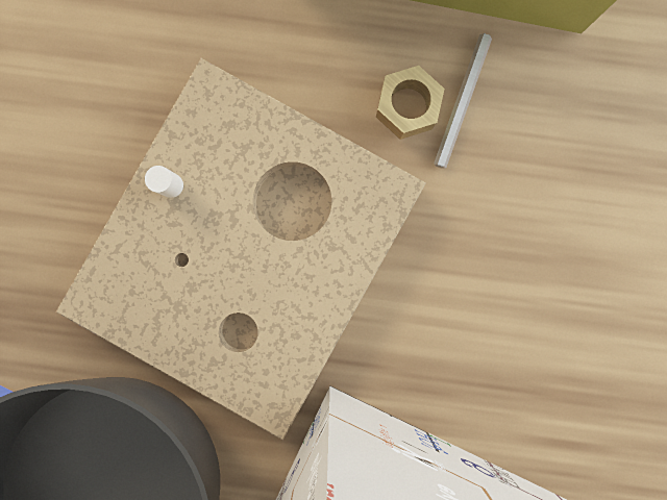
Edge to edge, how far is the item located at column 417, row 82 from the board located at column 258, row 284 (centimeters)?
Approximately 1.5 cm
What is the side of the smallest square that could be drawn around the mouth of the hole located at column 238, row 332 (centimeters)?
Approximately 1.6 cm
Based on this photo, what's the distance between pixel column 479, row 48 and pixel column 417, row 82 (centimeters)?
Approximately 3.3 cm
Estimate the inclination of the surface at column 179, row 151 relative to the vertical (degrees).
Approximately 90 deg
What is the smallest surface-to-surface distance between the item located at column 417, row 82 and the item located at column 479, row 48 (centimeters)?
Approximately 0.6 cm
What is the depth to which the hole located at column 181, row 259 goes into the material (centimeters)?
Approximately 0.6 cm
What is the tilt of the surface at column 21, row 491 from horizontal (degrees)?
Approximately 0 deg
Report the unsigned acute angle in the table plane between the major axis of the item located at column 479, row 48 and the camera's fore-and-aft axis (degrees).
Approximately 20 deg
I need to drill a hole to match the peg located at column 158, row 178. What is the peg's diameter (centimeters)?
Approximately 1.0 cm
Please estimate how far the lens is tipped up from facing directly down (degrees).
Approximately 2 deg
